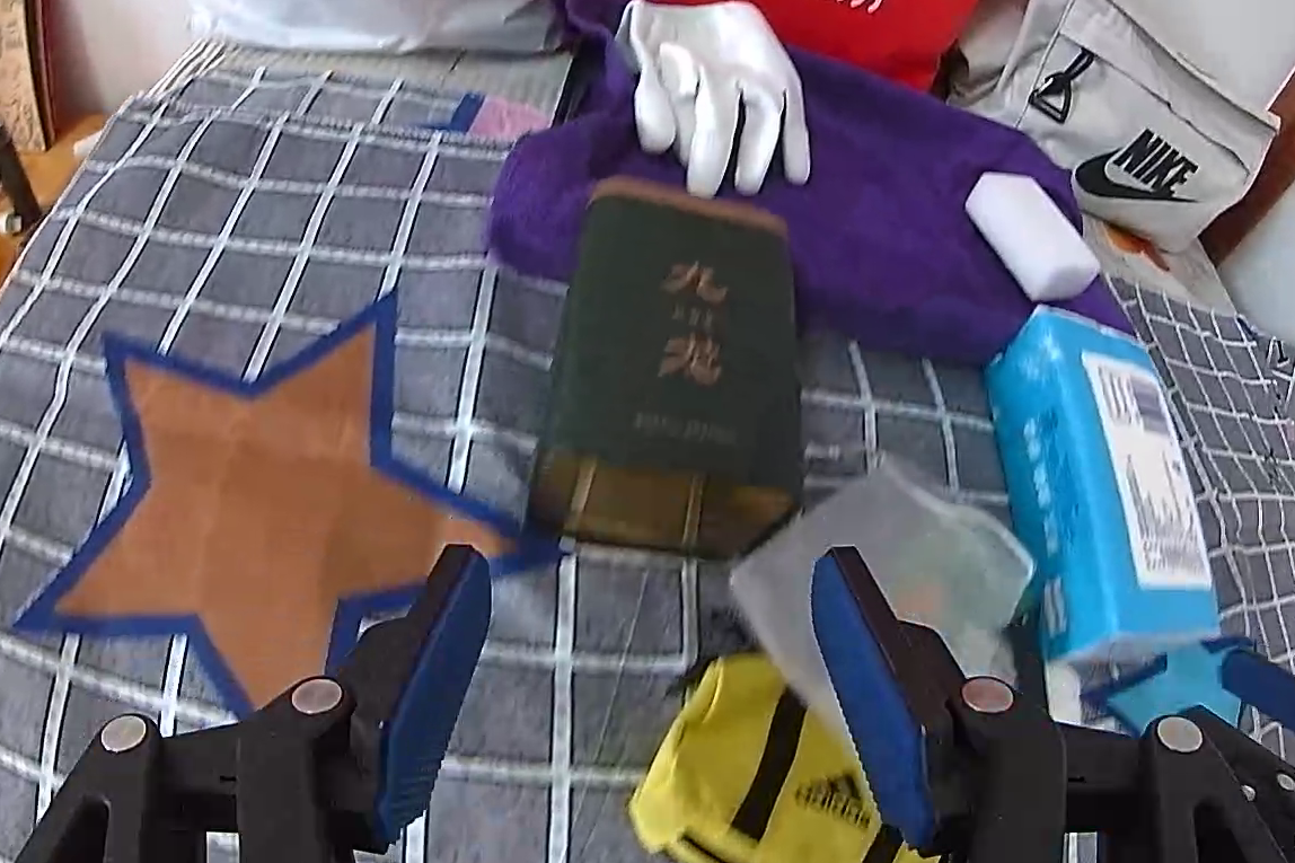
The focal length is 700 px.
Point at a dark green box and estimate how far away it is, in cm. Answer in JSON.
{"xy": [675, 380], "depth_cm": 20.7}
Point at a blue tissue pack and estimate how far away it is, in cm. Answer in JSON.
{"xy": [1103, 482], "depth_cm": 23.9}
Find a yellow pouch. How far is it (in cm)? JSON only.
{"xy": [776, 809], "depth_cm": 16.8}
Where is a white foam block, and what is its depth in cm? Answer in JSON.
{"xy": [1030, 239], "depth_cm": 35.2}
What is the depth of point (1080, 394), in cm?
26.3
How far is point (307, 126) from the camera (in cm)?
31.1
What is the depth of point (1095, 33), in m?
0.377
